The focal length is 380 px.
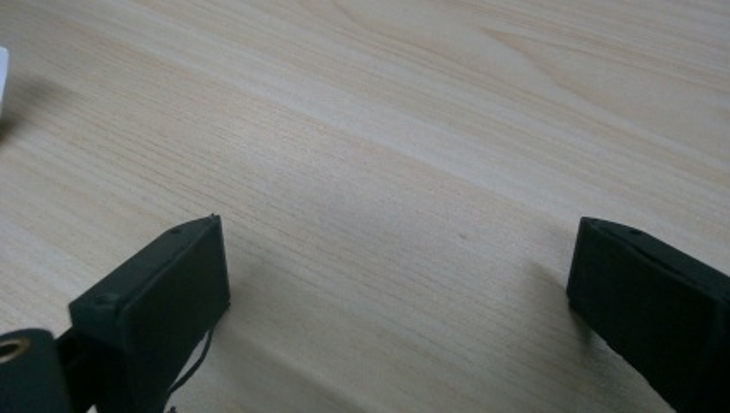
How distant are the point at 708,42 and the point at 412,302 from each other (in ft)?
0.509

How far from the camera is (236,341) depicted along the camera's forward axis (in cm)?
9.5

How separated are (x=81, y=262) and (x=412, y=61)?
12.6cm

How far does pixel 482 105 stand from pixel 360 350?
0.090 meters

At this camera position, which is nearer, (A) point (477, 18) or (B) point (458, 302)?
(B) point (458, 302)

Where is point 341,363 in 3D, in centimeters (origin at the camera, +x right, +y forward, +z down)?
(-0.6, 9.3, 3.9)

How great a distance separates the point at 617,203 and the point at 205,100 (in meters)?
0.139

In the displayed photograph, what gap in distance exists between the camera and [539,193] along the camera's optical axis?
11.4 cm

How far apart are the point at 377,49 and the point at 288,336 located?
0.108 meters

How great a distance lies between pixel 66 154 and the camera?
0.122m

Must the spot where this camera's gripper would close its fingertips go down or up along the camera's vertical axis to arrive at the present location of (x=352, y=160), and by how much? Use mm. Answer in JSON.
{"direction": "up", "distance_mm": 21}

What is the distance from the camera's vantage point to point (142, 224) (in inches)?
4.35

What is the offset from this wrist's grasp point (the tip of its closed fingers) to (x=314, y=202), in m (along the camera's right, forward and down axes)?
(-0.024, 0.001, -0.008)

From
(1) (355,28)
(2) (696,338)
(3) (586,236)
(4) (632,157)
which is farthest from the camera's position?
(1) (355,28)

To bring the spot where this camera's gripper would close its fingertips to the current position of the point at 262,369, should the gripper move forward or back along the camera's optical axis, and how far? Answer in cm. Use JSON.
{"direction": "back", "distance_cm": 2.0}

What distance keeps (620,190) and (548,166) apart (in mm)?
22

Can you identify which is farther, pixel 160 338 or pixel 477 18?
pixel 477 18

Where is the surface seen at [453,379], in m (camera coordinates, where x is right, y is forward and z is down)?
(0.022, 0.091, 0.042)

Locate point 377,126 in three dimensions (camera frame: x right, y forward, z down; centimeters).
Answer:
(0.5, 12.6, -2.7)

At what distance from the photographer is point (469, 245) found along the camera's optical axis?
0.351 ft

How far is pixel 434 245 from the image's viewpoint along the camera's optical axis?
0.351ft

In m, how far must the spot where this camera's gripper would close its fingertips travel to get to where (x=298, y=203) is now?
0.030

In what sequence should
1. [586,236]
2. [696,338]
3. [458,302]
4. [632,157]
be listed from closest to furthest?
1. [696,338]
2. [586,236]
3. [458,302]
4. [632,157]

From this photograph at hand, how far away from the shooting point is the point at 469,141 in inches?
4.85

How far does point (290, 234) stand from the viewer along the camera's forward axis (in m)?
0.109

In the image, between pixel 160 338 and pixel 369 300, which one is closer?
pixel 160 338

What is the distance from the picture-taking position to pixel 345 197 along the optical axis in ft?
0.375
